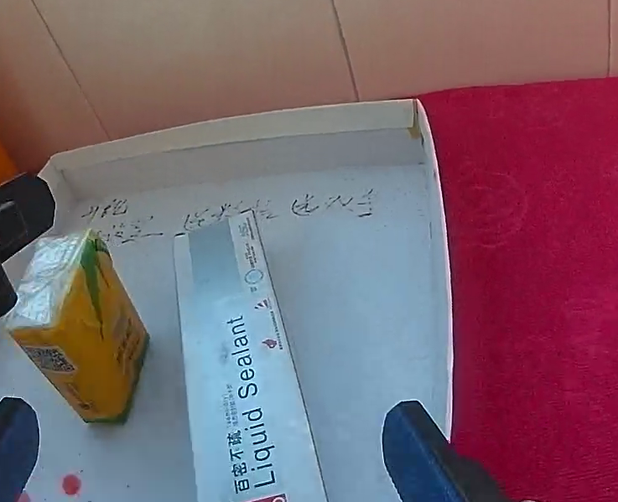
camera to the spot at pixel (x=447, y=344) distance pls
The spot at pixel (x=447, y=344) lies at roughly 168 mm from the camera.

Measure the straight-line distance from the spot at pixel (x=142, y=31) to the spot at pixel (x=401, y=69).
The estimated distance from the spot at pixel (x=401, y=69) to the spot at pixel (x=142, y=31) is 179 mm.

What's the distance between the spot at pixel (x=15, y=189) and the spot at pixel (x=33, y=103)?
A string stretched from the spot at pixel (x=15, y=189) to the spot at pixel (x=33, y=103) would measure 289 mm.

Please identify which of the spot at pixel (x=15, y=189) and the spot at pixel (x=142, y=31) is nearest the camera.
Comparing the spot at pixel (x=15, y=189) with the spot at pixel (x=142, y=31), the nearer to the camera is the spot at pixel (x=15, y=189).

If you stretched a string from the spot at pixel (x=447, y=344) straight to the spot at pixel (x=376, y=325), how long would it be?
The vector from the spot at pixel (x=447, y=344) to the spot at pixel (x=376, y=325) has a length of 60 mm.

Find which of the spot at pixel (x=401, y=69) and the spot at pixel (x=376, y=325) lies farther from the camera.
Given the spot at pixel (x=401, y=69) and the spot at pixel (x=376, y=325), the farther one from the lens is the spot at pixel (x=401, y=69).

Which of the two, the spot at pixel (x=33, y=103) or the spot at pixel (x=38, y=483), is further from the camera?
Of the spot at pixel (x=33, y=103) and the spot at pixel (x=38, y=483), the more remote from the camera is the spot at pixel (x=33, y=103).

